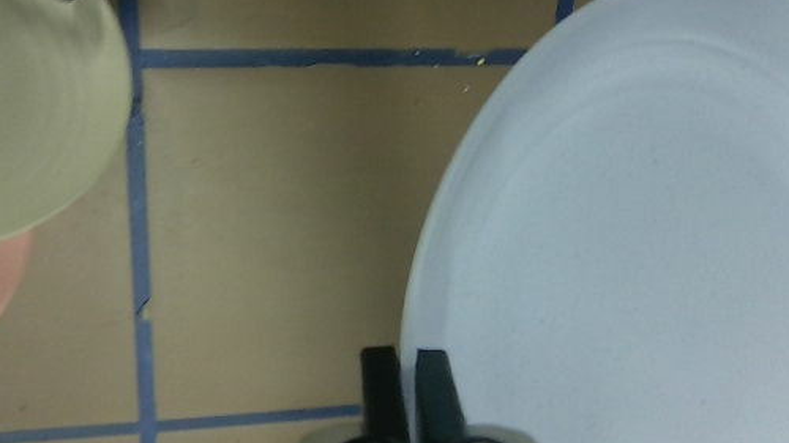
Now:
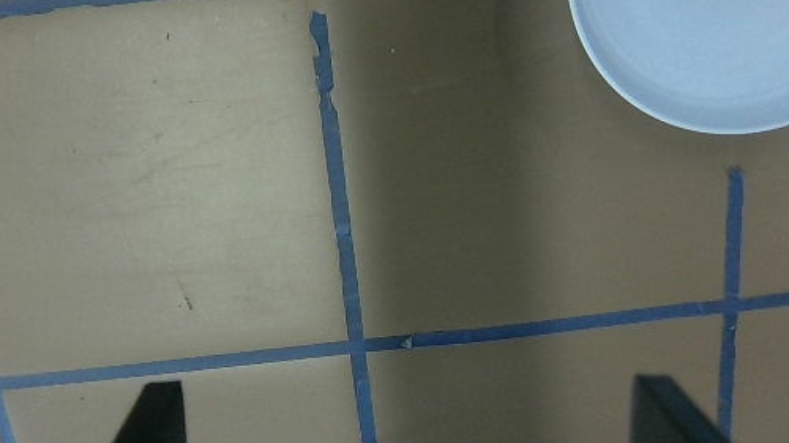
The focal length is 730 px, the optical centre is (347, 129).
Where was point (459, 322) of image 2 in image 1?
hidden
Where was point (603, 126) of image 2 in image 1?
hidden
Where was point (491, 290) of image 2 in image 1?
hidden
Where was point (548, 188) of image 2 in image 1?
hidden
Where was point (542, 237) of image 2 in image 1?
hidden
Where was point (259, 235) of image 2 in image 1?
hidden
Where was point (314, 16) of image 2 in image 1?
hidden
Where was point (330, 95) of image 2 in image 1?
hidden
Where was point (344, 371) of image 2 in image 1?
out of view
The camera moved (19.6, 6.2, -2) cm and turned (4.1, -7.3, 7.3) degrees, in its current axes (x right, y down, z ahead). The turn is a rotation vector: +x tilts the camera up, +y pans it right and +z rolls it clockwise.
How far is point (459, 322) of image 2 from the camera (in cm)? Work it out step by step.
Same point in image 1: hidden, so can't triangulate
Depth by eye ≈ 47.6 cm
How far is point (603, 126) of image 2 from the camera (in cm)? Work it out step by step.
Same point in image 1: hidden, so can't triangulate
Depth by eye ≈ 43.5 cm
